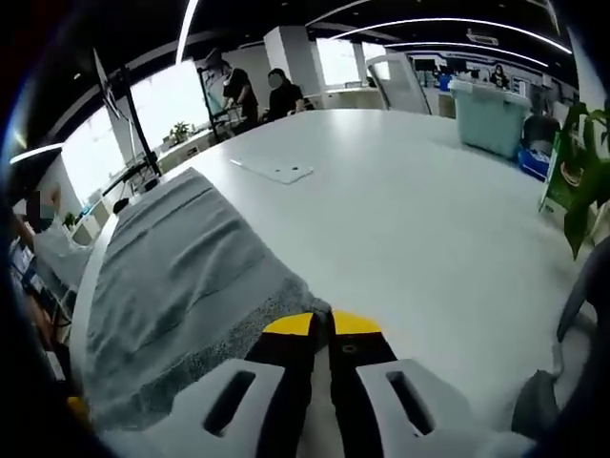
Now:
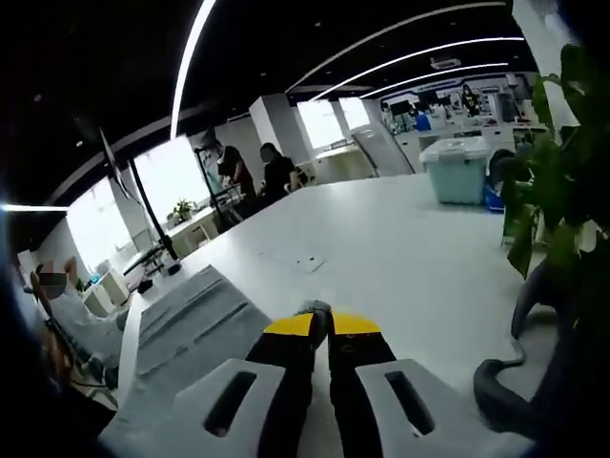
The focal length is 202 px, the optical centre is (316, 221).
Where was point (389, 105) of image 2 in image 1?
[413, 59]
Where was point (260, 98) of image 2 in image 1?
[277, 28]
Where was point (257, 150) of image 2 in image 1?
[266, 76]
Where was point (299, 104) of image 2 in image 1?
[319, 40]
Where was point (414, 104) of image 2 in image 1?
[439, 66]
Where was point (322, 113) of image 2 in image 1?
[342, 53]
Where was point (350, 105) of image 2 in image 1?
[372, 50]
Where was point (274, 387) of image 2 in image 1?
on the gripper
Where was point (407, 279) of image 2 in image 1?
[423, 210]
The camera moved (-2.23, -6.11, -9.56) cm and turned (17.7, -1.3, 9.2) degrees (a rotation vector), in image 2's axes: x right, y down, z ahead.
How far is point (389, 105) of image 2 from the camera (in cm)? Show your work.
Same point in image 1: (413, 59)
Lens distortion: too large to triangulate
Depth by eye ≈ 475.1 cm
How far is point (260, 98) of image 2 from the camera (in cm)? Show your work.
Same point in image 1: (277, 28)
Lens distortion: too large to triangulate
Depth by eye ≈ 382.4 cm
